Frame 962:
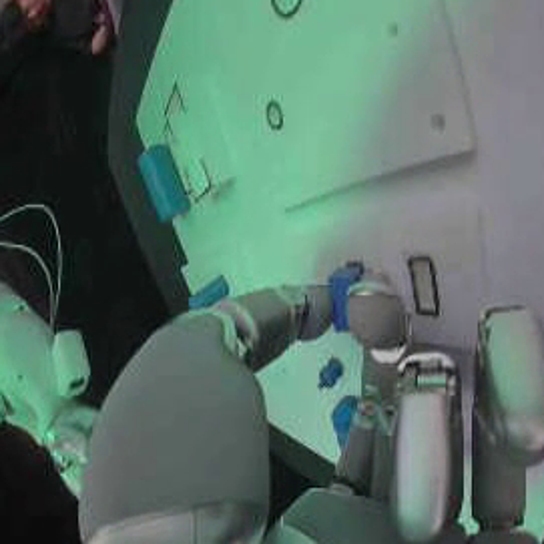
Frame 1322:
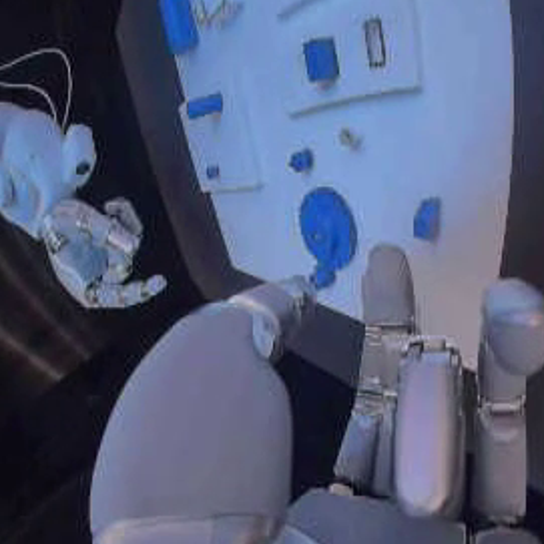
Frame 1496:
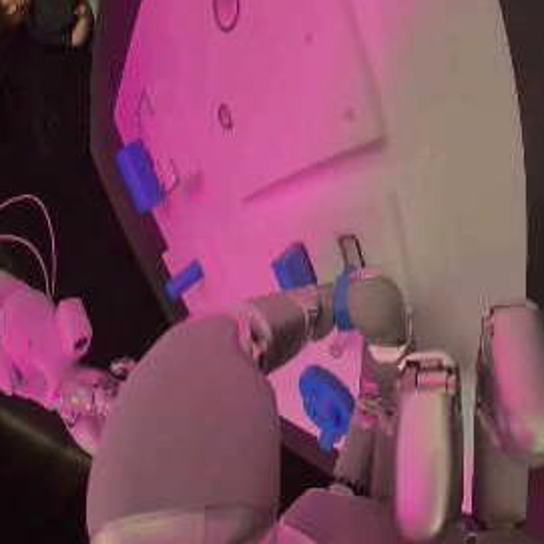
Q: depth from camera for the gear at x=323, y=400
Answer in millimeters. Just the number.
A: 206
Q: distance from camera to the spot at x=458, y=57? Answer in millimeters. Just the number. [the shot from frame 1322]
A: 112
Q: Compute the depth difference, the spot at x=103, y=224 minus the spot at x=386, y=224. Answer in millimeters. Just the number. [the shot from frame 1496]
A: 484
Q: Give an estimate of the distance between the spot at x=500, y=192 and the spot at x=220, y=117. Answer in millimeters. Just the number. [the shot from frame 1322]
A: 286
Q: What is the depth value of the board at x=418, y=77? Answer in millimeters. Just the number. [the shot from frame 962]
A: 80
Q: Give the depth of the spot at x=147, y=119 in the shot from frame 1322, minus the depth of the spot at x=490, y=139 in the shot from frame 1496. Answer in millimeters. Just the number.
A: 484
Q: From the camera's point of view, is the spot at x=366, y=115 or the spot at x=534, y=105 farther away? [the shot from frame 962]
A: spot at x=366, y=115
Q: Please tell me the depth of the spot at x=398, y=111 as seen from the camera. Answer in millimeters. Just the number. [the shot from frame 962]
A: 90
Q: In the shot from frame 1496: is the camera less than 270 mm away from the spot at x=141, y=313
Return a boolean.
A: false
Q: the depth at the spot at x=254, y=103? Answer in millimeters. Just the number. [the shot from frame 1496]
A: 138
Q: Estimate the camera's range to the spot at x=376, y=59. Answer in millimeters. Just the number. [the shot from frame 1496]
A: 91
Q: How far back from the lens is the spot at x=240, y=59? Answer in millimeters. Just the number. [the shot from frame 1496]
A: 132
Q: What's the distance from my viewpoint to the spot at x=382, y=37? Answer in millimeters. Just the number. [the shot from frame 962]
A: 84
